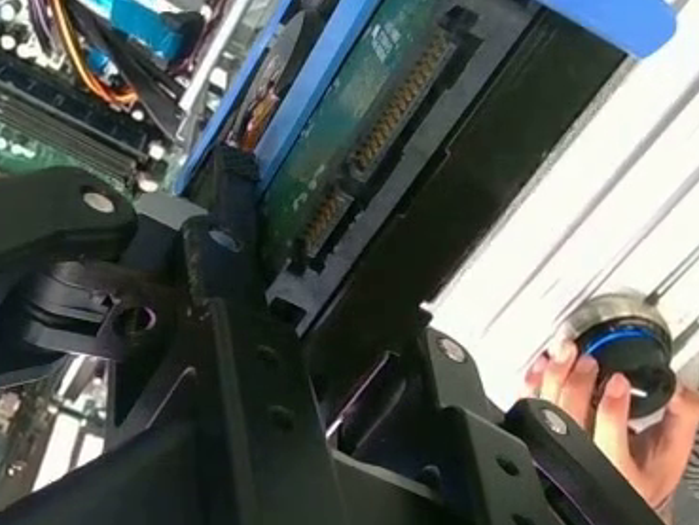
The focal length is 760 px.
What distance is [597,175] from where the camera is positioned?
460 millimetres

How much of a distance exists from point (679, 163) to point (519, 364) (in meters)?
0.162

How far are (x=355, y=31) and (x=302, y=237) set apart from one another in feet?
0.133

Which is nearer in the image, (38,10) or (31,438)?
(38,10)

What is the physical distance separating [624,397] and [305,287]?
0.389 metres

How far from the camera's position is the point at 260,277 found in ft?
0.377

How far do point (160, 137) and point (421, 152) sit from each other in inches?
11.82

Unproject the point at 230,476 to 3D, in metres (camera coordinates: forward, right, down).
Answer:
(0.070, -0.011, 0.020)

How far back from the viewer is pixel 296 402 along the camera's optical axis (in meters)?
0.084

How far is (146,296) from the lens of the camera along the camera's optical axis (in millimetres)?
105

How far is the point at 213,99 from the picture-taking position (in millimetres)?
265

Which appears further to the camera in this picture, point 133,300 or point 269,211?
point 269,211

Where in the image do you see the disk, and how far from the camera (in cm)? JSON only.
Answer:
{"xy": [372, 120], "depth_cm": 11.4}

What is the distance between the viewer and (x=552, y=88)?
0.346 feet

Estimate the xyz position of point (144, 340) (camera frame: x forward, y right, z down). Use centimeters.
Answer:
(10.4, -2.9, 1.1)

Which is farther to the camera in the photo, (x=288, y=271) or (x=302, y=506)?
(x=288, y=271)

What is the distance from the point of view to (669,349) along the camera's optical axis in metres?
0.501

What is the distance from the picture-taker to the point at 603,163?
0.457 meters
